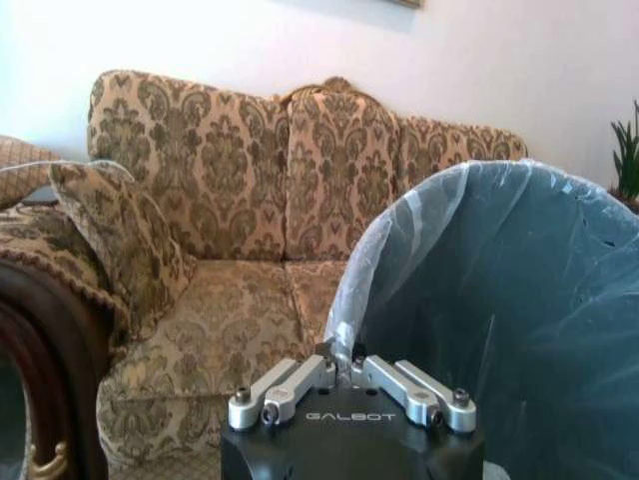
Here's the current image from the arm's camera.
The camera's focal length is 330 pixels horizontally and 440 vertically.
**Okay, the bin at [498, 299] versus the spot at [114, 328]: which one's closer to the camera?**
bin at [498, 299]

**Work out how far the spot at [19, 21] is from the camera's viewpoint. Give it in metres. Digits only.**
1.268

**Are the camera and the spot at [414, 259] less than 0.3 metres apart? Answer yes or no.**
yes

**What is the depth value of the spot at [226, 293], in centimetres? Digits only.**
108.3

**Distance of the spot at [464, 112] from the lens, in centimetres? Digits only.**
186.5

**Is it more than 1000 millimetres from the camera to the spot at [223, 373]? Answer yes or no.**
no

